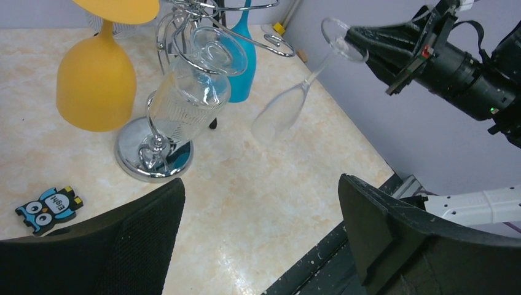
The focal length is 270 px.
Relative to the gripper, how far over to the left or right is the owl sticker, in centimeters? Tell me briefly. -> 31.8cm to the left, more or less.
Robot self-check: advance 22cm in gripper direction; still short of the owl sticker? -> no
